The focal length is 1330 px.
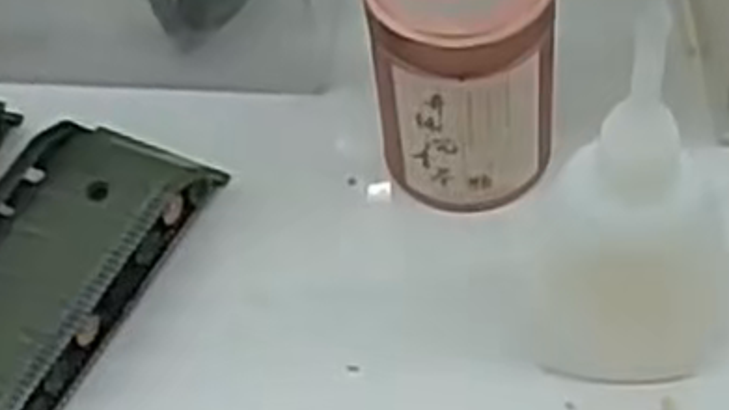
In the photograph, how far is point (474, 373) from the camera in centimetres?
32.0

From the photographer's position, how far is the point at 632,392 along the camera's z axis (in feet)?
1.019

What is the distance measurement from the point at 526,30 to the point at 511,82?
0.014 meters

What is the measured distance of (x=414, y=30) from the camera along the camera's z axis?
0.985ft

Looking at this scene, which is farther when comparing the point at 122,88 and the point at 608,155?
the point at 122,88

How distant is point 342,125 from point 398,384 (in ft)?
0.277

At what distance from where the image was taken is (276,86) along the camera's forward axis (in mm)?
380

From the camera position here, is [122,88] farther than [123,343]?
Yes

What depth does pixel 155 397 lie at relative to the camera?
325 mm

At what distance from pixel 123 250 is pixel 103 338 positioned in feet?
0.071

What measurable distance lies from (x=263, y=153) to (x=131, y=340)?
65mm

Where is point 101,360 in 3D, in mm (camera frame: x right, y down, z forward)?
(-63, 38, 329)

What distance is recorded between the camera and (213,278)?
0.346 m

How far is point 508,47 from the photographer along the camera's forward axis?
30.2cm

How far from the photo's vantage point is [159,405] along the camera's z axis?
1.061ft

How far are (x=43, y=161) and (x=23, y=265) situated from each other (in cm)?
3.0

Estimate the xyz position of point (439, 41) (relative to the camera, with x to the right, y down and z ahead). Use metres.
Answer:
(0.017, -0.037, 0.298)

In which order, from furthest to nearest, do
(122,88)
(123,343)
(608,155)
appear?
1. (122,88)
2. (123,343)
3. (608,155)

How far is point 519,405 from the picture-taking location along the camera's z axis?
31.3cm

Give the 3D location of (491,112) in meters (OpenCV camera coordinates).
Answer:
(0.030, -0.022, 0.315)

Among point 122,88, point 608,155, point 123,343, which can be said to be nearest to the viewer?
point 608,155

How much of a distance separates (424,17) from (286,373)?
0.093 meters
